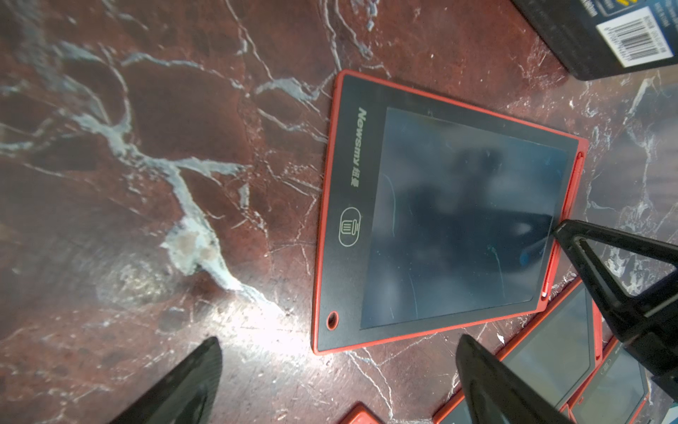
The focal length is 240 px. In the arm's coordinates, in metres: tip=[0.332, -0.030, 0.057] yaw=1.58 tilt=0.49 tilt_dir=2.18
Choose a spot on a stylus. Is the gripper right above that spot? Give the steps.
Stylus: pixel (571, 185)
Spot straight below the gripper: (310, 296)
Gap right in the image: about 0.225 m
Gap up in the image: about 0.047 m
Image right, in the arm's axes = (cos(yaw), sin(yaw)) = (cos(1.58), sin(1.58)) = (-0.009, 1.000)
Image up, in the arm's axes = (-sin(yaw), cos(yaw)) = (-1.000, -0.009)
Move = gap right * image right + gap up * image up = 0.225 * (-0.009, 1.000) + 0.047 * (-1.000, -0.009) = (-0.049, 0.225) m
New position = tip + move = (0.332, -0.030) + (-0.049, 0.225) = (0.283, 0.195) m
Distance to move = sqrt((-0.049)^2 + 0.225^2) = 0.230 m
Lined up (within 0.02 m)? 0.230 >= 0.02, so no
